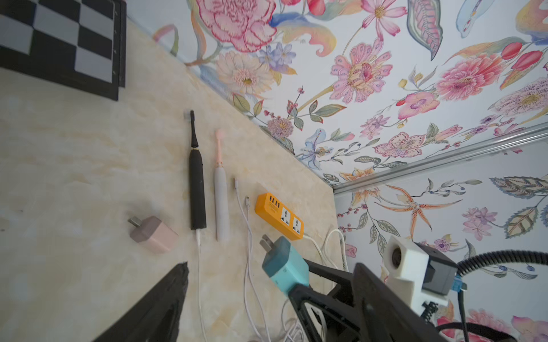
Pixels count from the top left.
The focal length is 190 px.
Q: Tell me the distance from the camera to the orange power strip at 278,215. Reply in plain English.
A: The orange power strip at 278,215 has a depth from the camera of 46.4 centimeters.
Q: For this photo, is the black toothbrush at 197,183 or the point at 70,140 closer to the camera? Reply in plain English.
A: For the black toothbrush at 197,183 versus the point at 70,140, closer to the camera is the point at 70,140.
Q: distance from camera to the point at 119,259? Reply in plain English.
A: The point at 119,259 is at a depth of 24.2 centimeters.
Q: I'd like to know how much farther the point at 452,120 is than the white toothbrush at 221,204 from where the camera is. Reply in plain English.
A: Along the depth axis, the point at 452,120 lies beyond the white toothbrush at 221,204 by 20.5 centimeters.
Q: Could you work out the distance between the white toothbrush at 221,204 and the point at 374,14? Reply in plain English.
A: The real-world distance between the white toothbrush at 221,204 and the point at 374,14 is approximately 44.1 centimeters.
